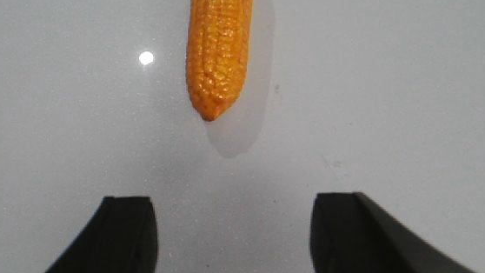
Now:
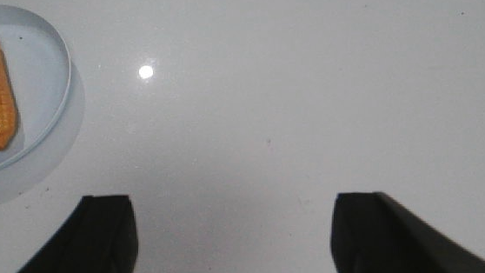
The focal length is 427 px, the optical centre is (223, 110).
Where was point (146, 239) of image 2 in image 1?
hidden
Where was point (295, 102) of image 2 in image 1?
[307, 31]
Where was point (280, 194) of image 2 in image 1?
[297, 154]
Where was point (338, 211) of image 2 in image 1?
on the gripper
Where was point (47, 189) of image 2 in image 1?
out of view
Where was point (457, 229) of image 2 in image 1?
out of view
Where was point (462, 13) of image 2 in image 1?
out of view
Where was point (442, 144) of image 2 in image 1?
out of view
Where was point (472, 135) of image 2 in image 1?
out of view
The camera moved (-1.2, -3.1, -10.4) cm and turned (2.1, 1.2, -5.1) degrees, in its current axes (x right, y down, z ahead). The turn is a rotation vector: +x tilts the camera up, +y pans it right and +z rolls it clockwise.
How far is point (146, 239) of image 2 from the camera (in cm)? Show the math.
Same point in image 1: hidden, so can't triangulate
Estimated depth ~ 35.9 cm
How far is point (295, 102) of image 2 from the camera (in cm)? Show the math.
Same point in image 1: (307, 31)
Lens distortion: small
With the camera's turn undone = (307, 31) rotated by (-2.1, -1.2, 5.1) degrees = (303, 55)
Parallax in y = 55 - 102 = -47 px
Pixels from centre = 55 - 110 = -55 px
Depth = (focal length * move down - pixels from centre * move ahead) / parallax = (427 * (-3.1) - (-55) * (-10.4)) / (-47) = (-1323.7 - 572) / (-47) = -1895.7 / (-47) = 40.3 cm
